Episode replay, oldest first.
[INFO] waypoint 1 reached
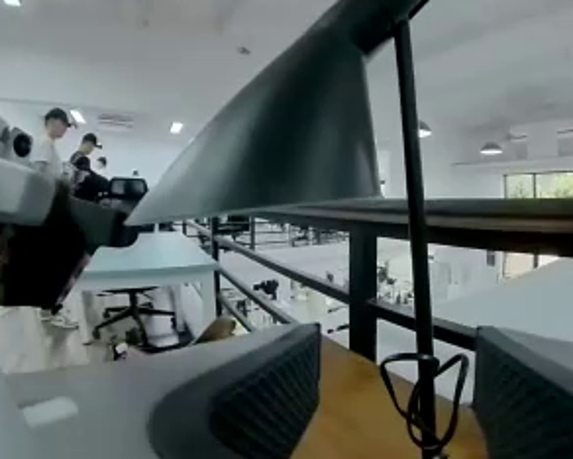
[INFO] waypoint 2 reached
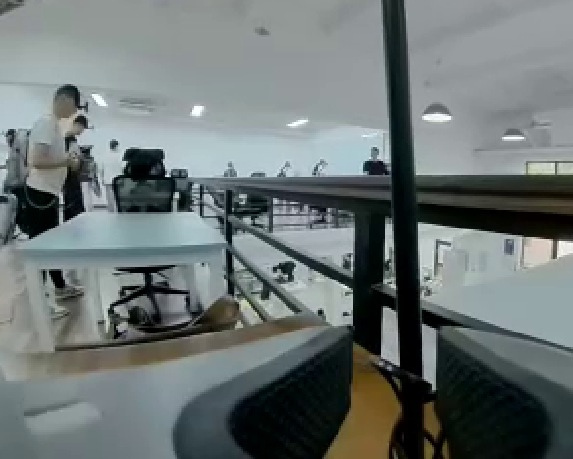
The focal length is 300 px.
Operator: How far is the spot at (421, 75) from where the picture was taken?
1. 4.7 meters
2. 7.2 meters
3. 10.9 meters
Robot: 1
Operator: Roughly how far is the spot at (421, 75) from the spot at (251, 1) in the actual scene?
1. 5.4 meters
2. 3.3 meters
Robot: 2
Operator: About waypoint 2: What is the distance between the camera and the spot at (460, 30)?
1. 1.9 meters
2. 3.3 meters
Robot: 2
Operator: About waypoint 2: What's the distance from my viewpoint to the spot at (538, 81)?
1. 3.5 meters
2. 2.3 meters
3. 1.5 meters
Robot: 1
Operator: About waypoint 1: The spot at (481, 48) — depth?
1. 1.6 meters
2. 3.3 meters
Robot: 2
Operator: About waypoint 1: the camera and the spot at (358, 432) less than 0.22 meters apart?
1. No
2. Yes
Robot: 1
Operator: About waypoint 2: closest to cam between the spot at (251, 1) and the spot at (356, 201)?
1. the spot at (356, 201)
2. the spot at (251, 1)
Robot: 1
